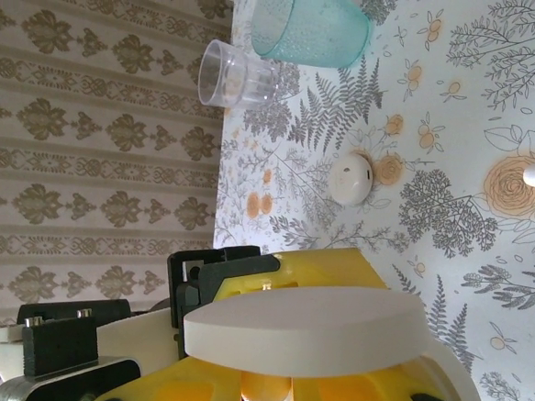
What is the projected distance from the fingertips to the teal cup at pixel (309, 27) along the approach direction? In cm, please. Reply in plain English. Depth-wise, along the approach, the teal cup at pixel (309, 27) lies in front of the fingers by 27.7 centimetres.
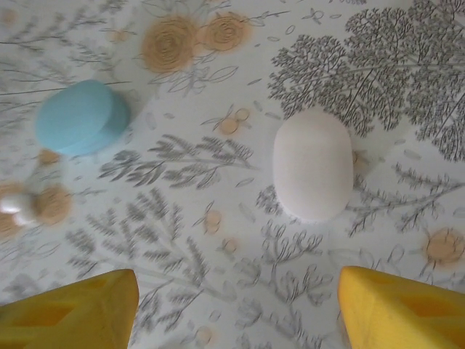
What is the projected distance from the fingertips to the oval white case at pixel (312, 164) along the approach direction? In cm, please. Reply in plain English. Depth-wise, along the approach, the oval white case at pixel (312, 164) lies in front of the fingers by 6.4 centimetres.
